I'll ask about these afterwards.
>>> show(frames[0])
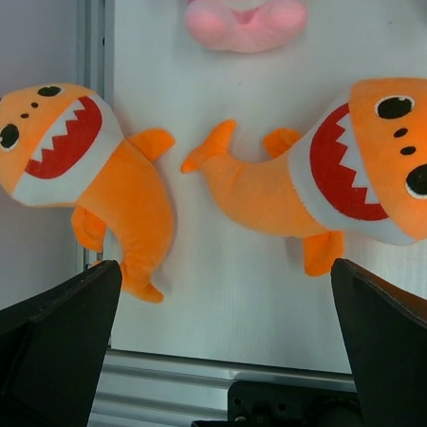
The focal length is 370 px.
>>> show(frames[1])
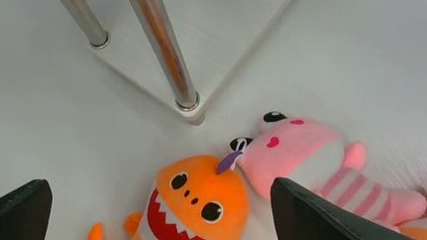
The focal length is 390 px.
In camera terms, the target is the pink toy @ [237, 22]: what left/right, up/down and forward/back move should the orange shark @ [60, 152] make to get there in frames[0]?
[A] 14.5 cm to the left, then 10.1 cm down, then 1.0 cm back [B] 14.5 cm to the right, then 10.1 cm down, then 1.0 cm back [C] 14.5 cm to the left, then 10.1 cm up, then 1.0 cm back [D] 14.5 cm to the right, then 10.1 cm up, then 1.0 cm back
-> [D] 14.5 cm to the right, then 10.1 cm up, then 1.0 cm back
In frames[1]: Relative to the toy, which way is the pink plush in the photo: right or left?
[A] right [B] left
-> [A] right
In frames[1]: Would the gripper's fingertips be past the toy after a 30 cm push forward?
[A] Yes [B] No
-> [A] Yes
